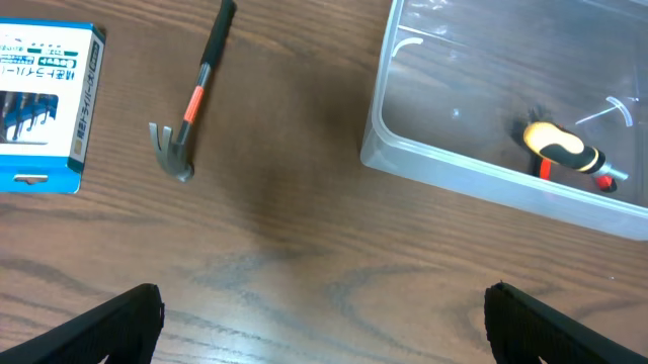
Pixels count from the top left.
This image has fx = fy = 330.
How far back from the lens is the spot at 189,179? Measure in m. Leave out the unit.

0.29

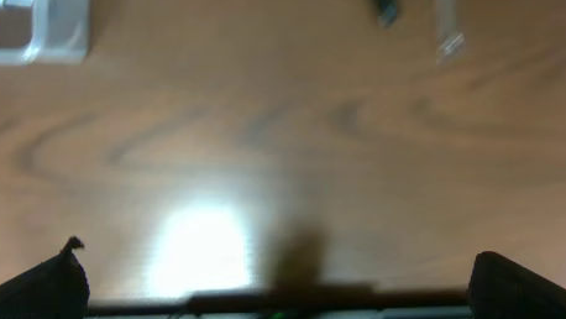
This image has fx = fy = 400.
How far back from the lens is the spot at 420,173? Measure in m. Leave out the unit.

0.40

